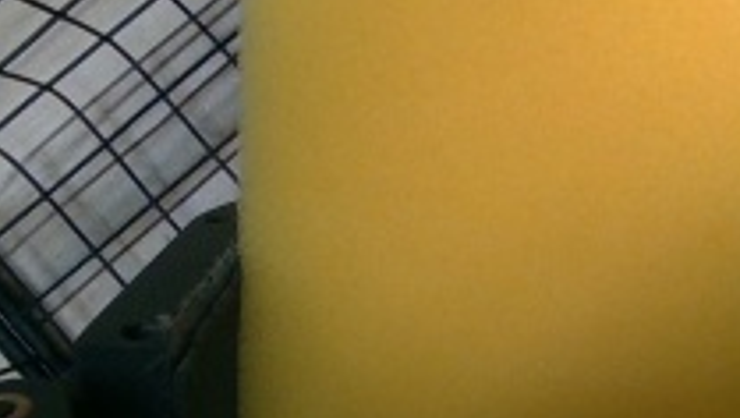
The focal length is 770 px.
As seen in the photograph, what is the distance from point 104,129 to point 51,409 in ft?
0.27

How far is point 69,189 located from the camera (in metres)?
0.14

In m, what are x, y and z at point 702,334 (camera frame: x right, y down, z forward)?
(0.032, 0.012, 0.071)

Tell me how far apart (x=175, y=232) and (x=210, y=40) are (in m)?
0.03

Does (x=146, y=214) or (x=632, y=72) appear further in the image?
(x=146, y=214)

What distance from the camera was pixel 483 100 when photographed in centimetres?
7.3

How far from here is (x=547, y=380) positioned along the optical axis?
0.241ft

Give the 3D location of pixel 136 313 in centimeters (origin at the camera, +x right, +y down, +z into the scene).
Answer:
(-2.0, 0.9, 7.3)

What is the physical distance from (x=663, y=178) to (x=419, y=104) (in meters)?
0.03

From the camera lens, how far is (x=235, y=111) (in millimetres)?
137

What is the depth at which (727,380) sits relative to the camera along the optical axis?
7.1 cm

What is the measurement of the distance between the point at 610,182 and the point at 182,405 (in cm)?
4.3

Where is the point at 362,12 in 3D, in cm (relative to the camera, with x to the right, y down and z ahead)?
(0.0, -1.9, 7.4)

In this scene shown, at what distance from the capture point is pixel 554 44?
0.233ft

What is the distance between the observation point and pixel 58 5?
14.3cm

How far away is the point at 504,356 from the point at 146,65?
0.304ft

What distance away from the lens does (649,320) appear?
72mm

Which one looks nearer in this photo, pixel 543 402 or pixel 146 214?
pixel 543 402

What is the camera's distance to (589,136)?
7.1 cm
